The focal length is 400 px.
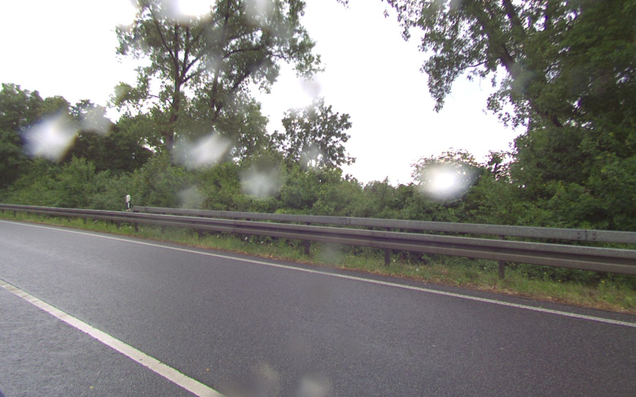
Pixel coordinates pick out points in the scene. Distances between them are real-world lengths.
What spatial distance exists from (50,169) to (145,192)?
12.8m

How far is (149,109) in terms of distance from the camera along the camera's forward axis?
32.6m

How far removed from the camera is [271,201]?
38.2 feet

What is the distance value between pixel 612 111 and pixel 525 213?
2.58 metres

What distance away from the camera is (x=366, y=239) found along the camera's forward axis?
7717mm

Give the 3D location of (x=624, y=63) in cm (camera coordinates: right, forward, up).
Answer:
(600, 810, 257)

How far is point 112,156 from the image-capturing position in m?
28.6

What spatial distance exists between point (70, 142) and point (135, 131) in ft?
16.5

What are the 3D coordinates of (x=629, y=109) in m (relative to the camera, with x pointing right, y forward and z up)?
(6.06, 8.09, 1.70)

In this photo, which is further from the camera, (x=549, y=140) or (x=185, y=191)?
(x=185, y=191)

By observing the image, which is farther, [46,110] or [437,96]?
[46,110]

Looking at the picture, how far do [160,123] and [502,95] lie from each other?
92.0 ft

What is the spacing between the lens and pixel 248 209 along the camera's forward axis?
38.3 ft

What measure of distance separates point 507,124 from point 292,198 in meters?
7.76

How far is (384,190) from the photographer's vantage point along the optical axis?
9.79 m

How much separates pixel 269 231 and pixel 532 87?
386 inches

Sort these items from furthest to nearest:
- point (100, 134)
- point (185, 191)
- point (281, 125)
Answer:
point (281, 125) > point (100, 134) > point (185, 191)

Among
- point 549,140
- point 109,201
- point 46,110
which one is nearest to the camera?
point 549,140

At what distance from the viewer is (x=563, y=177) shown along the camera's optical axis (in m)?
8.95

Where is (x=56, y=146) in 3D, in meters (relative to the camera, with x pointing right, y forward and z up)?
(-16.88, 24.66, 3.27)

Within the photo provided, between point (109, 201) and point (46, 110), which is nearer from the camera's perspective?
point (109, 201)

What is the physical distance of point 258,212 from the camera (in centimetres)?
1111

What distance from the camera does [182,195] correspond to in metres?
15.6
